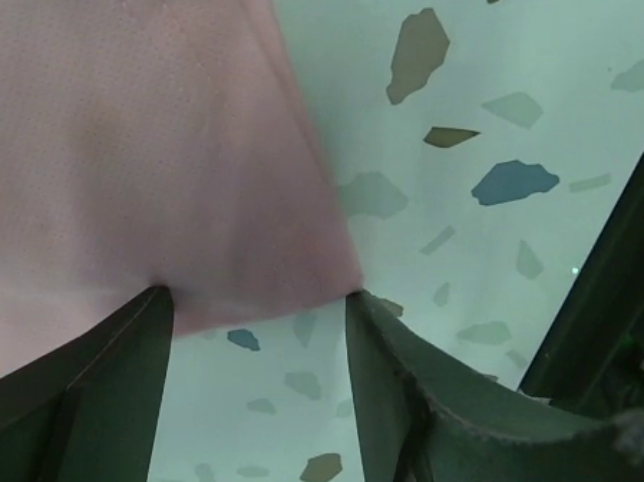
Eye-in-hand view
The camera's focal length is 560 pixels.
Does the pink cloth seen at (x=66, y=126) appear on the left or right relative to the tool tip? Reply in plain English.

Left, I think.

Give the along-axis distance from the fingertip plane to the pink cloth seen at (x=66, y=126). Reply in plain English.

Still 14 mm.

